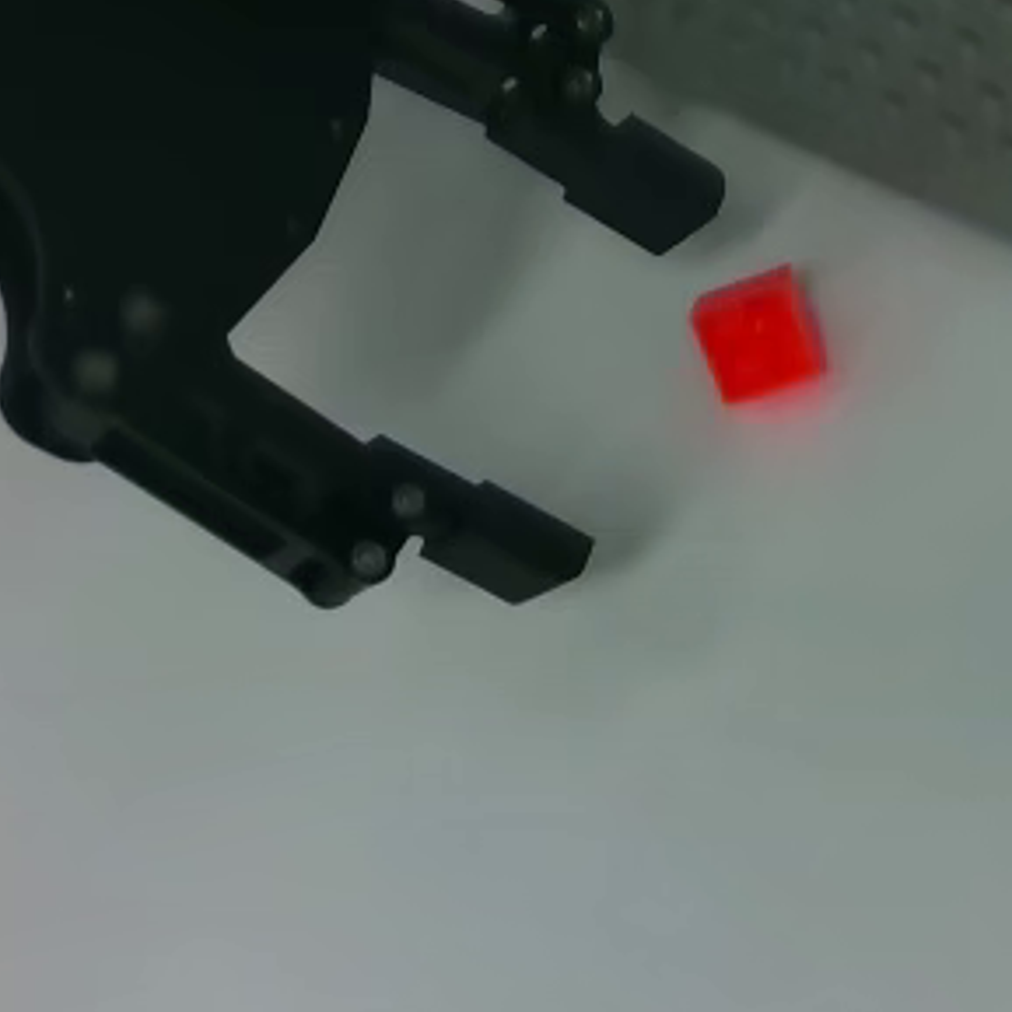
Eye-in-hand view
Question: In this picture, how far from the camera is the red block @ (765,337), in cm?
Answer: 31.6 centimeters

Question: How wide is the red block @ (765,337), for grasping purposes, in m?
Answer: 0.016 meters

